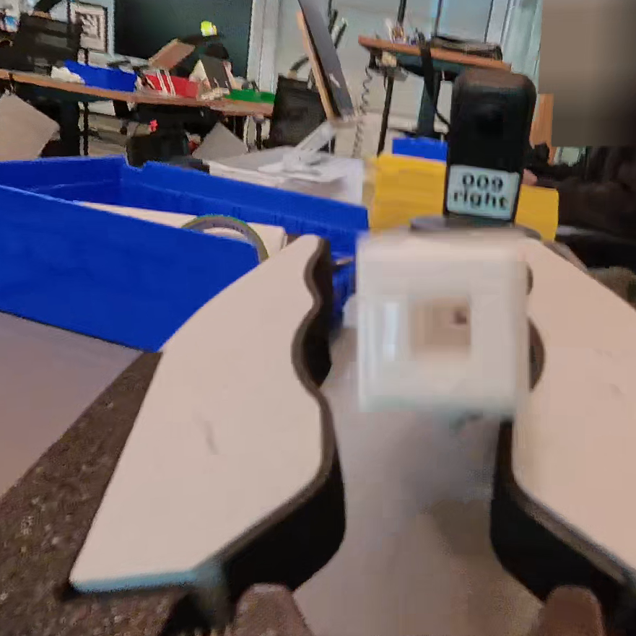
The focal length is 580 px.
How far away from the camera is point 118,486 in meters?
0.078

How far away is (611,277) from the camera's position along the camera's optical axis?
350mm

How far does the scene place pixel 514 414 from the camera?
0.071 meters

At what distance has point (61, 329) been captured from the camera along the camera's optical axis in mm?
482

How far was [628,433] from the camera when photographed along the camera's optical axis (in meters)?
0.072

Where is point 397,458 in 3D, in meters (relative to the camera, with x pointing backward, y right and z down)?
(-0.349, 0.053, 0.083)

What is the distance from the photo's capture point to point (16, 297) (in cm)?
48.8

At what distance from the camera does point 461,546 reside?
0.283m

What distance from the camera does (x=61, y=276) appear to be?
1.501ft

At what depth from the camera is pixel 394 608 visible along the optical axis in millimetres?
249
